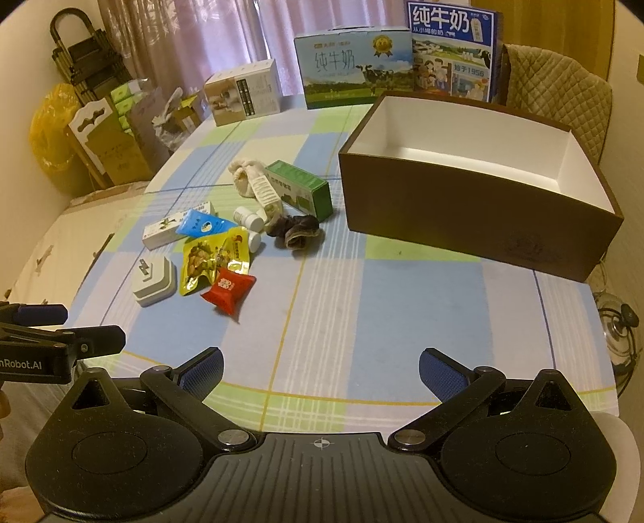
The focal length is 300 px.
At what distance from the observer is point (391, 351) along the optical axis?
286mm

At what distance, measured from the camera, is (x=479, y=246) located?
32.5 centimetres

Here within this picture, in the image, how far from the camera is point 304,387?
27.7 centimetres

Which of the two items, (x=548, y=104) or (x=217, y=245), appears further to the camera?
(x=548, y=104)

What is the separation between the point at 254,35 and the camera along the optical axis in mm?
1196

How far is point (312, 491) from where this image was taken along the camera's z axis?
0.141ft

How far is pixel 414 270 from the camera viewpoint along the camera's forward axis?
343 millimetres

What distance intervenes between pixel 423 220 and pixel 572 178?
0.30 meters

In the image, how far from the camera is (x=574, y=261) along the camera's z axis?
26.9 cm

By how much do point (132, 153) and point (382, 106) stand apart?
117.5 centimetres

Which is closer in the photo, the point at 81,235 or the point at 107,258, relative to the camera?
the point at 107,258

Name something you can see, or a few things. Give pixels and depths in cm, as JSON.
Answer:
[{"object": "brown box", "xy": [475, 217], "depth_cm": 29.8}]

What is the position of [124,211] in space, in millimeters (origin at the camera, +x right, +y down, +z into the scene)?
(-837, -286, 1067)

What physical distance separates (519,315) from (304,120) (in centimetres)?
60.7

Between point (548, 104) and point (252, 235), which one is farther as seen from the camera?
point (548, 104)

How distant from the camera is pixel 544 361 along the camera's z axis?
24.3 cm

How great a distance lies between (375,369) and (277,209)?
9.46 inches

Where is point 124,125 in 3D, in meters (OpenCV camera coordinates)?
(-0.877, -0.686, 1.010)
